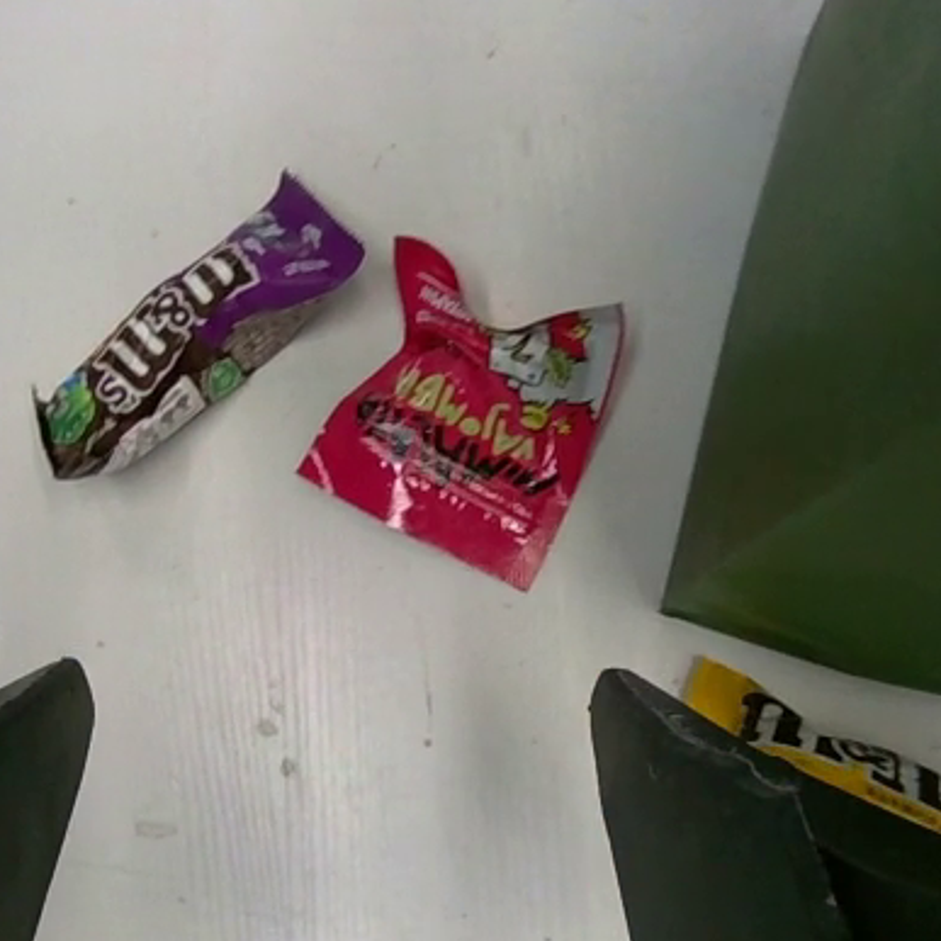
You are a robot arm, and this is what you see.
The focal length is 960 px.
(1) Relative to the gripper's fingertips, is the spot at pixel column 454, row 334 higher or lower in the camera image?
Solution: higher
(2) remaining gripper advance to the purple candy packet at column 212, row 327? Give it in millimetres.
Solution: roughly 189 millimetres
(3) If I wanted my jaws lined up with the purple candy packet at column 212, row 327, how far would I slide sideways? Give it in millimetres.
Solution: left: 51 millimetres
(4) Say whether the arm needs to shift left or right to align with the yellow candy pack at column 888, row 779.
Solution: right
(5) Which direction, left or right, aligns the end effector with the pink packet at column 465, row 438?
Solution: right
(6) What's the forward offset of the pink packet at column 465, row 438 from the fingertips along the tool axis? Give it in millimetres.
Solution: roughly 160 millimetres
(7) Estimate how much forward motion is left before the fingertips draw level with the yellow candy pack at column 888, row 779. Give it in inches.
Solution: roughly 1.7 inches
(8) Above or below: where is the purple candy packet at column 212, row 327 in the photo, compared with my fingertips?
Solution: above
